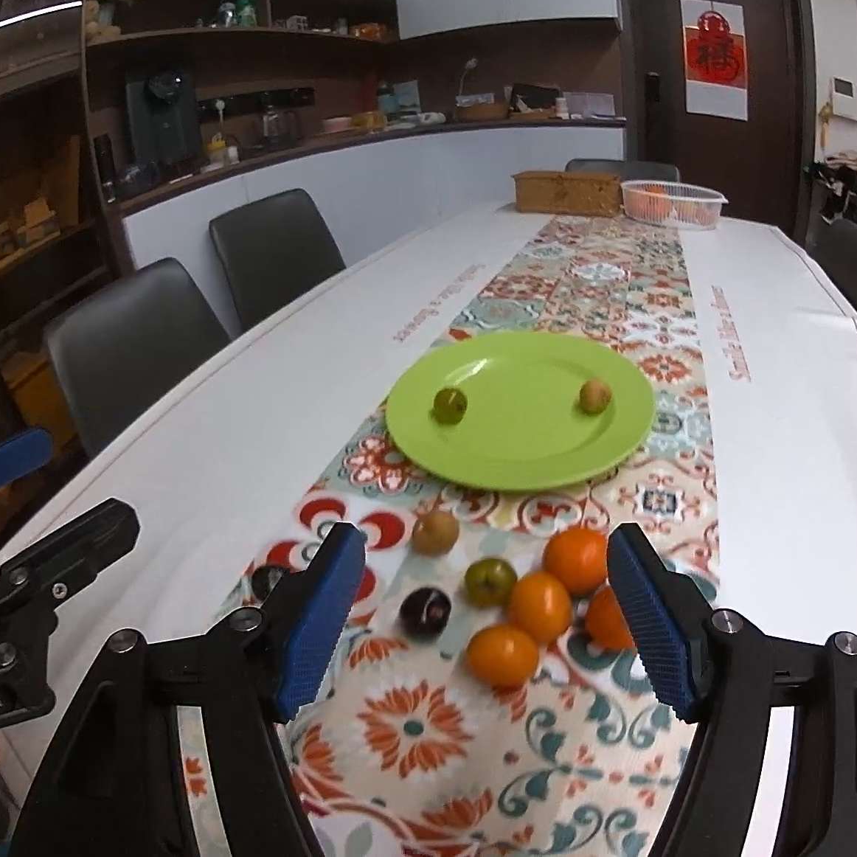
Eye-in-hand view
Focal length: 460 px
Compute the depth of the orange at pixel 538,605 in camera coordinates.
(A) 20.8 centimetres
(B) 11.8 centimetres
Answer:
(A) 20.8 centimetres
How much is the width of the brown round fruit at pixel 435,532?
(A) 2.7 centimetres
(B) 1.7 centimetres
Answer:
(A) 2.7 centimetres
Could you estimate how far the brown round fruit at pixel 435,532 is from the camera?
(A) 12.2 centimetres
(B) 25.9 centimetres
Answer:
(B) 25.9 centimetres
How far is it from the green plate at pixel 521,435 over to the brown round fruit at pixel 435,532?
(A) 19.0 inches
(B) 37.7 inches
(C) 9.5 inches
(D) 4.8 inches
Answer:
(D) 4.8 inches
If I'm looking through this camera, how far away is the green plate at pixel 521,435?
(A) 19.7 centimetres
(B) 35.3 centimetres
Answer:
(B) 35.3 centimetres
